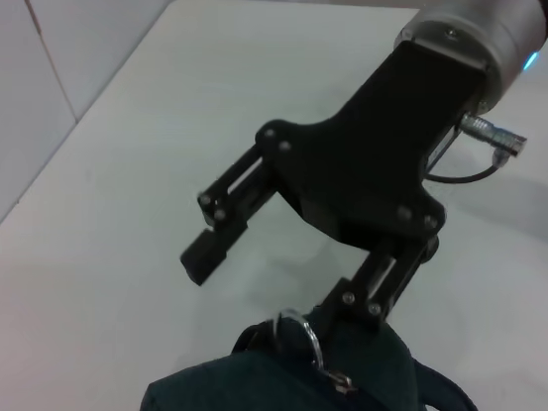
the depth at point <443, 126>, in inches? Around 9.5 in.
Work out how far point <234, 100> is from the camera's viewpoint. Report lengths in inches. Around 24.4 in.
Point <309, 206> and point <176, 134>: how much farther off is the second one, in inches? Around 14.2 in.
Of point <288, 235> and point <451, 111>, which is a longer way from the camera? Point <288, 235>.
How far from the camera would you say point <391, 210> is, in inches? Around 8.5 in.
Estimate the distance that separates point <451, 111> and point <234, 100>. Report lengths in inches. Around 15.5 in.
